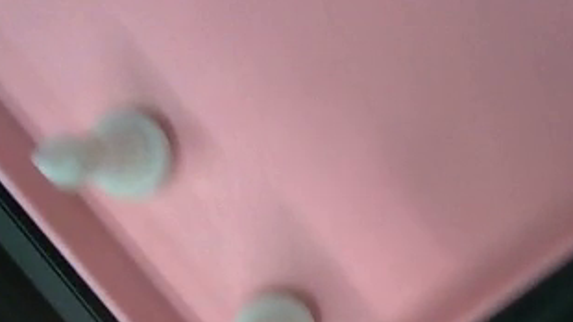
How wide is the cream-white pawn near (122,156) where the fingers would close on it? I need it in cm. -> Somewhere near 1.5cm.
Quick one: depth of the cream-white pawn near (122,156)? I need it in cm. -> Approximately 15.3cm.
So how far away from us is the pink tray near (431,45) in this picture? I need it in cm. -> Around 15.2cm.
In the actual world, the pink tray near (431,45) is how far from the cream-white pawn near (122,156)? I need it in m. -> Around 0.069m.
